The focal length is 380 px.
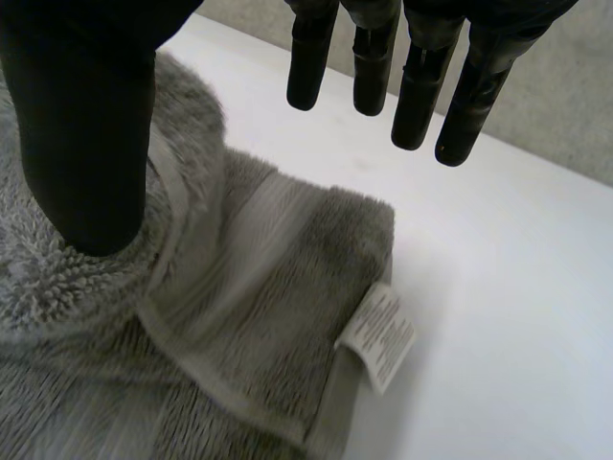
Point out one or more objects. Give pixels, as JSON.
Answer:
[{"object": "white label", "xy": [381, 337]}]

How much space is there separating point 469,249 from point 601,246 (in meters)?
0.186

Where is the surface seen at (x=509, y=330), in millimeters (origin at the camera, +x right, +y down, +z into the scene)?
(201, 101, 365)

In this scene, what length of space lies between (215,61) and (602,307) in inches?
25.35

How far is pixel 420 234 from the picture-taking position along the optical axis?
0.438 meters

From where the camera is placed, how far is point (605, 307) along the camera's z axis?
0.402m

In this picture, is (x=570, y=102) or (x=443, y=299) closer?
(x=443, y=299)

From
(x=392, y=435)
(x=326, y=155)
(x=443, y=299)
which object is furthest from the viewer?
(x=326, y=155)

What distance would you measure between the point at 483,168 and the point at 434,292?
0.263m

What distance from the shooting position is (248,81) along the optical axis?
1.983 ft

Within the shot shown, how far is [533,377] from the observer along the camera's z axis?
0.332 metres

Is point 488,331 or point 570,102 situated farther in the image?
point 570,102

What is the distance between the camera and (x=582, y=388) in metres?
0.331

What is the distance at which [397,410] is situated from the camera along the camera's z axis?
0.971ft

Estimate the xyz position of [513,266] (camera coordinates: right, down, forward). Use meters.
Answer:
(0.239, 0.045, 0.426)

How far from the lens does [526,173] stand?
1.846ft

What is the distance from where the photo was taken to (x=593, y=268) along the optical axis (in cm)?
44.1

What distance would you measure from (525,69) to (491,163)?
0.502ft
